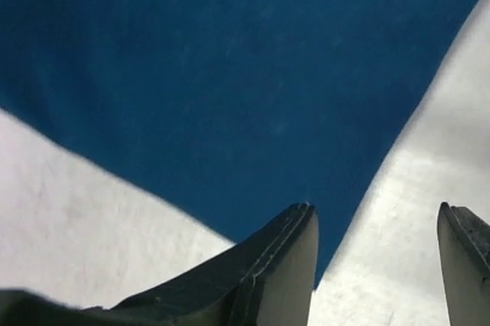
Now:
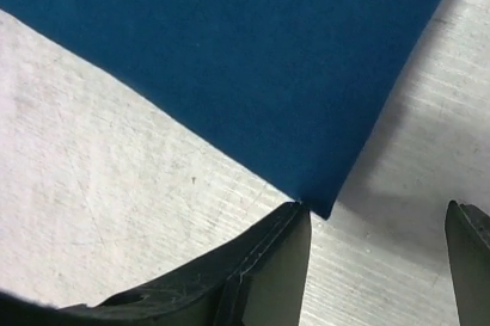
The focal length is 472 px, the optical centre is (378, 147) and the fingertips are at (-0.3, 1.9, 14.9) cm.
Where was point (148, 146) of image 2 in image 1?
[178, 243]
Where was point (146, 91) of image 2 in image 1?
[178, 202]
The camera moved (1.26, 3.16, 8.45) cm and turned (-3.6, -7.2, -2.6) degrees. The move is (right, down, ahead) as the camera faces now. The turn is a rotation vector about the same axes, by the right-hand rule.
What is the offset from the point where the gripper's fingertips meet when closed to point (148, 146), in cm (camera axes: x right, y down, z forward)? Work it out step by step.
Same point in image 1: (178, 243)
Lens distortion: small
Corrected for the turn = (178, 243) rotated by (3.6, 7.2, 2.6) degrees = (243, 202)
Shift in x = 243 - 148 = 95 px
Pixels from centre = 243 - 378 = -135 px
Depth = (focal length * move right - pixels from centre * move ahead) / shift = (472 * 1.26 - (-135) * 8.45) / 95 = (594.72 - (-1140.75)) / 95 = 1735.47 / 95 = 18.3 cm
Right of the camera = (x - centre x) * depth / focal length = (148 - 378) * 18.3 / 472 = -8.9 cm
Down from the camera = (y - centre y) * depth / focal length = (146 - 147) * 18.3 / 472 = 0.0 cm
Offset = (right, down, depth) - fingertips = (-8.9, 0.0, 18.3) - (-0.3, 1.9, 14.9) = (-8.6, -1.9, 3.4) cm
If I closed now, would that point be between the fingertips? no
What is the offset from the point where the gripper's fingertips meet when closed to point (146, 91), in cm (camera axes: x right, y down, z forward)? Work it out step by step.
Same point in image 1: (178, 202)
Lens distortion: small
Corrected for the turn = (178, 202) rotated by (3.6, 7.2, 2.6) degrees = (244, 163)
Shift in x = 244 - 146 = 98 px
Pixels from centre = 244 - 378 = -134 px
Depth = (focal length * move right - pixels from centre * move ahead) / shift = (472 * 1.26 - (-134) * 8.45) / 98 = (594.72 - (-1132.3)) / 98 = 1727.02 / 98 = 17.6 cm
Right of the camera = (x - centre x) * depth / focal length = (146 - 378) * 17.6 / 472 = -8.7 cm
Down from the camera = (y - centre y) * depth / focal length = (91 - 147) * 17.6 / 472 = -2.1 cm
Offset = (right, down, depth) - fingertips = (-8.7, -2.1, 17.6) - (-0.3, 1.9, 14.9) = (-8.4, -4.0, 2.7) cm
If I closed now, would that point be between the fingertips? no
